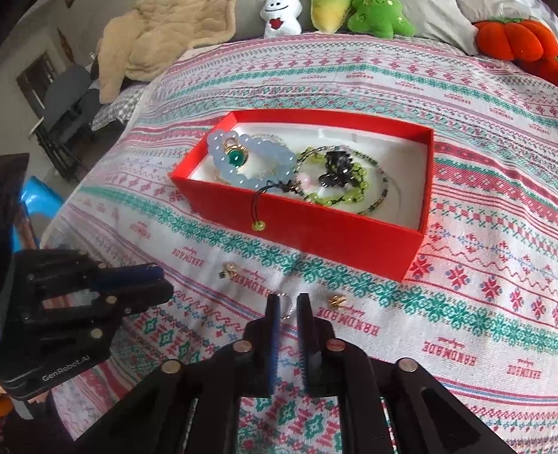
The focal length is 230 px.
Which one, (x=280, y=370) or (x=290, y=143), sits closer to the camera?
(x=280, y=370)

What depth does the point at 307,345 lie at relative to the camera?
80 millimetres

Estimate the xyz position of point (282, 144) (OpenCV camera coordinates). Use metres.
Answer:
(0.002, -0.067, 0.181)

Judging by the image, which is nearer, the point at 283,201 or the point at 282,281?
the point at 283,201

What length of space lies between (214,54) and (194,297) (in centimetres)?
54.9

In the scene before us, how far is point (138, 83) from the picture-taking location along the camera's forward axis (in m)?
0.769

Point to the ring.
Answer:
(285,308)

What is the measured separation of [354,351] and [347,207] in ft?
0.274

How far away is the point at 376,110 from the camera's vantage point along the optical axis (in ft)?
0.678

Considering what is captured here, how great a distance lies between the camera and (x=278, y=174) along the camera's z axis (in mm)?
152

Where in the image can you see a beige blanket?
(166, 24)

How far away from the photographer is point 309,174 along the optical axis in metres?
0.146

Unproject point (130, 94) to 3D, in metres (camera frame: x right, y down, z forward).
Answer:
(-0.630, -0.569, 0.727)

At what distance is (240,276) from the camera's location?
0.166 meters

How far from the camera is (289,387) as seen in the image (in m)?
0.114

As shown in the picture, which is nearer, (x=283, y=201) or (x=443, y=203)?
(x=283, y=201)

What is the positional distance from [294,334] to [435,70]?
38.7 cm

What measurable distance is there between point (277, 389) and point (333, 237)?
0.097 metres

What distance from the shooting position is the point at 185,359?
0.136 m
